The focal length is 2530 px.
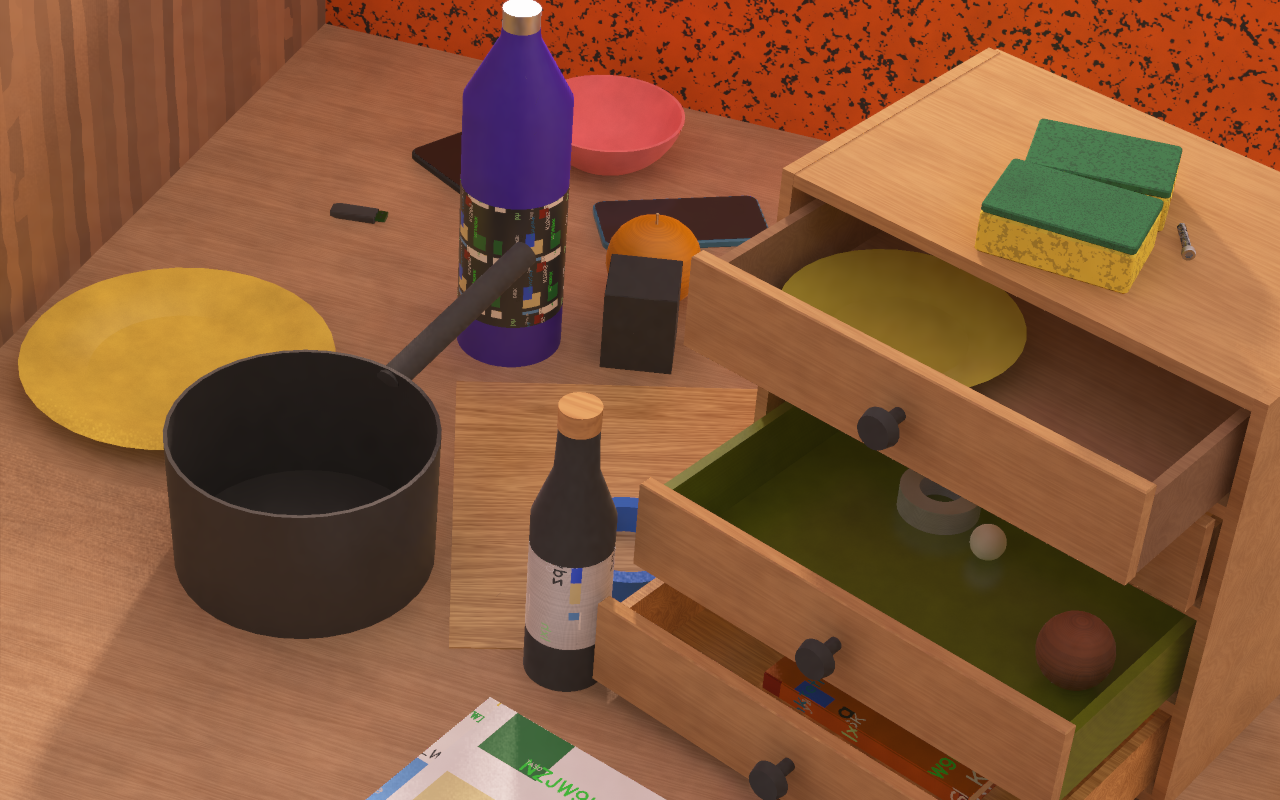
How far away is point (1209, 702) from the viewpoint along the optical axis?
5.592ft

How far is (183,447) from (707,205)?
2.065 ft

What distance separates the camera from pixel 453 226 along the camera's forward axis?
2267 mm

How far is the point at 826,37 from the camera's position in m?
2.370

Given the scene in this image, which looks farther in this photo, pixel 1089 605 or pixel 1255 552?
pixel 1089 605

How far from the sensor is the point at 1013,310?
1.702 meters

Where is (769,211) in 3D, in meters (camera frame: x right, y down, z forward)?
(0.119, -0.173, 2.322)

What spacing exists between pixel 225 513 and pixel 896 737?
0.489 meters

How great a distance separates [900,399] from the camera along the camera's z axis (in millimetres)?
1567

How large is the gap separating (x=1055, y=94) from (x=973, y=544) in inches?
12.99

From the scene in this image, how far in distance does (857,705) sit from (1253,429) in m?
0.367

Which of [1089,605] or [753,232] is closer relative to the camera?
[1089,605]

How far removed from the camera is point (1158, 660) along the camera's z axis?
1.632 m

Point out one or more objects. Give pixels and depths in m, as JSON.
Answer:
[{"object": "plate", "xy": [154, 346], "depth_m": 2.085}]

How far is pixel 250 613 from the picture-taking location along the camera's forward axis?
180.9 centimetres

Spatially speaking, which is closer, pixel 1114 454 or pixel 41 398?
pixel 1114 454

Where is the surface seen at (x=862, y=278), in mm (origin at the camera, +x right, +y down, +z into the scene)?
(153, -83, 1736)

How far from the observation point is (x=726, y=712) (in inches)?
66.94
